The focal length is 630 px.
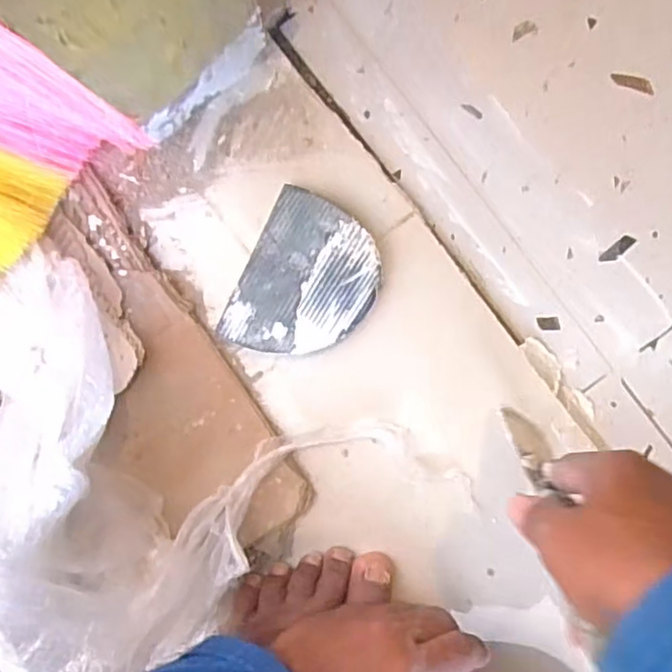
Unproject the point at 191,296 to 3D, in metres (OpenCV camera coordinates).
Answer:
(-0.095, -0.026, 0.416)

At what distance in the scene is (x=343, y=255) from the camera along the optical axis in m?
0.40

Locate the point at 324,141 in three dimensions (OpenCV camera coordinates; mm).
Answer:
(-7, -127, 414)

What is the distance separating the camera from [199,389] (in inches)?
16.40

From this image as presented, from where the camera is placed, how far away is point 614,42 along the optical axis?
0.42 m

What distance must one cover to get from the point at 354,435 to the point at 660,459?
0.684 feet

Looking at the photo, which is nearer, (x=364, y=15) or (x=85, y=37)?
(x=85, y=37)

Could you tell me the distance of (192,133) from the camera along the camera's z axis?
415 mm

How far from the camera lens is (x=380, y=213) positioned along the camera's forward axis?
0.41 meters

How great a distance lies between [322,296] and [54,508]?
192 mm

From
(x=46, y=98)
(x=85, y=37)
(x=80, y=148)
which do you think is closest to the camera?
(x=85, y=37)

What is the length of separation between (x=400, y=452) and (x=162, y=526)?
164 millimetres

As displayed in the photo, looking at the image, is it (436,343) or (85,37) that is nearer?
(85,37)

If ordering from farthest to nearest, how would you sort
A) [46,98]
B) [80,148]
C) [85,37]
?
[80,148]
[46,98]
[85,37]

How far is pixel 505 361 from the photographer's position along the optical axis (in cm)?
41.9

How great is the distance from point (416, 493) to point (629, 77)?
0.31 metres

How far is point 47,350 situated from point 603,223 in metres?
0.36

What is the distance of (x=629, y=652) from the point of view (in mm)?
221

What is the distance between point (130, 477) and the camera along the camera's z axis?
411mm

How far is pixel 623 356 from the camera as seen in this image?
428 mm

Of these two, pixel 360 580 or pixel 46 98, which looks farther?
pixel 360 580

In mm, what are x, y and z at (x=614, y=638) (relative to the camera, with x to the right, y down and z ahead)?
(99, 108, 225)

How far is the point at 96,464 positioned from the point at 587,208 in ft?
1.19
